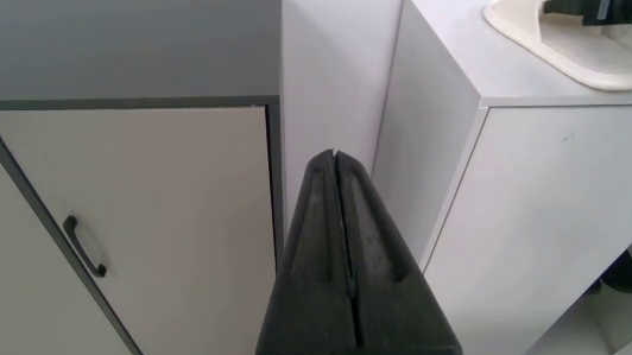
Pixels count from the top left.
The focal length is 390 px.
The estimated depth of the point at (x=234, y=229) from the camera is 0.431 metres.
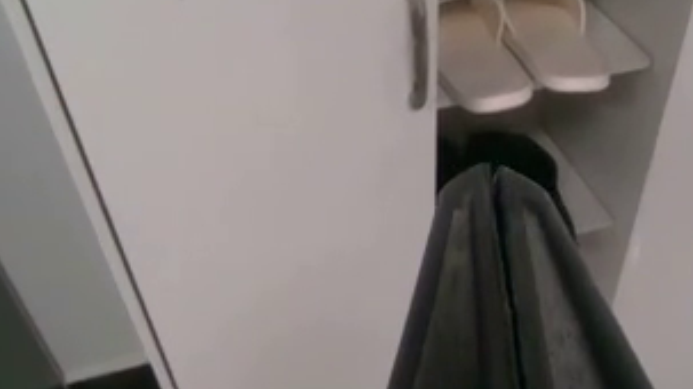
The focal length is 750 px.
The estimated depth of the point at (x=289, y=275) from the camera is 0.639 metres.
